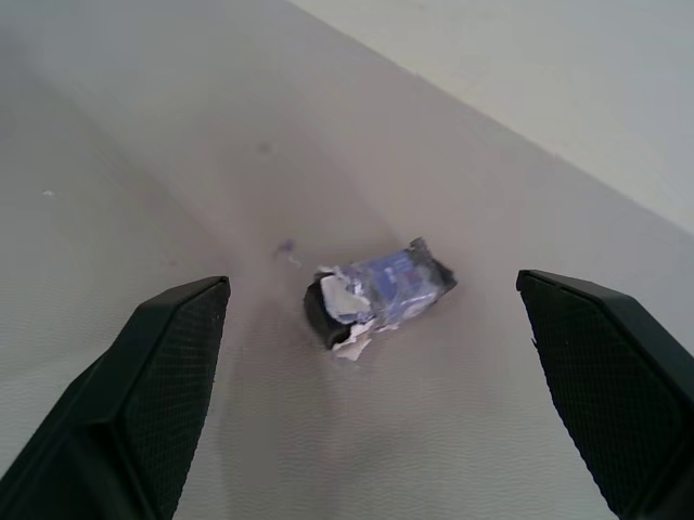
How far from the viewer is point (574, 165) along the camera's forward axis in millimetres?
174

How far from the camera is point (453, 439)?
0.107 metres

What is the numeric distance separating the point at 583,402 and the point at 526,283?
31 millimetres

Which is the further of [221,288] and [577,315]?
[221,288]

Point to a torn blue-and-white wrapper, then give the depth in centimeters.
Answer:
(375, 290), 11.2 centimeters

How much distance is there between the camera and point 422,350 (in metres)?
0.121

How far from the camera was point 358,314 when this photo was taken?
108mm

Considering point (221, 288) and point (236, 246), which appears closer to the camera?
point (221, 288)

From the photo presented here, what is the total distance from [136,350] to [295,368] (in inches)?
2.22

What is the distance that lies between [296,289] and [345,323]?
27mm

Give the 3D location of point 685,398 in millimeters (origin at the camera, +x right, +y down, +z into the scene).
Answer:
(47, 19, 57)

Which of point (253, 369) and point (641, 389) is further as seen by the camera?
point (253, 369)

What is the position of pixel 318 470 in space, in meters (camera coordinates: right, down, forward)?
(-0.005, 0.051, 0.101)

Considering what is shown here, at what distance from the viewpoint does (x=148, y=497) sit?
0.061 metres

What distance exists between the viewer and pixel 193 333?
0.079 m

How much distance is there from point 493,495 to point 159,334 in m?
0.084

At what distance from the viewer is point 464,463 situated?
0.104m

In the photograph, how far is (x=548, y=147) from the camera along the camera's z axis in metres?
0.178
